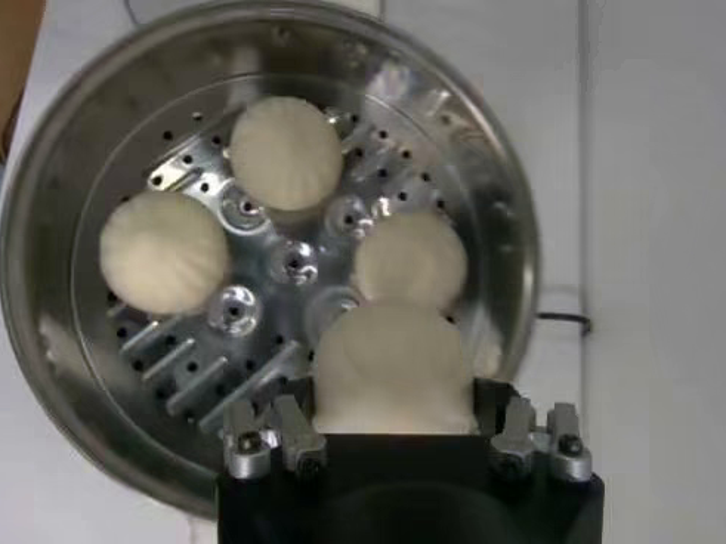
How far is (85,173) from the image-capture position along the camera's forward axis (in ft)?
1.003

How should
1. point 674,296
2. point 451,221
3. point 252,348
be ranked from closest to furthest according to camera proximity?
point 252,348 < point 451,221 < point 674,296

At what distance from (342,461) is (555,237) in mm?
459

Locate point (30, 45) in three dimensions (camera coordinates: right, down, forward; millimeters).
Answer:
(-806, -549, 1178)

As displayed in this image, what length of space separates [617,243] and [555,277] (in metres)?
0.082

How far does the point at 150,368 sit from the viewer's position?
313 millimetres

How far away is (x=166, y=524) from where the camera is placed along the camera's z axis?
1.405 ft

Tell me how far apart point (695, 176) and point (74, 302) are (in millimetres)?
653

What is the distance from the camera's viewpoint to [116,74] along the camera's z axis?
27.7cm

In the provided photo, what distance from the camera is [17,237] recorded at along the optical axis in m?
0.251

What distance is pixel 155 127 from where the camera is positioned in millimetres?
339

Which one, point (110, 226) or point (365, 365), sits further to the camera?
point (110, 226)

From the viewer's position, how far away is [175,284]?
292mm

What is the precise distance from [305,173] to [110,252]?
4.99 inches

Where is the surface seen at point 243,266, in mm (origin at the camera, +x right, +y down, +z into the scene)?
(-82, -4, 334)

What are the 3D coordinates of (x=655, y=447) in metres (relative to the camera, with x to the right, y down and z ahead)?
(0.311, 0.186, 0.503)

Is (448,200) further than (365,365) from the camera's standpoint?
Yes

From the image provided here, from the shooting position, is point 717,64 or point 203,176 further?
point 717,64

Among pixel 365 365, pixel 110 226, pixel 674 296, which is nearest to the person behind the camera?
pixel 365 365

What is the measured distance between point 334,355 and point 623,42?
0.586m

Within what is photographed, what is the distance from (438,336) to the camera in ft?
0.753

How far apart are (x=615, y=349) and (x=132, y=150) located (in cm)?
49.5

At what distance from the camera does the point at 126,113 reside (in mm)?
313
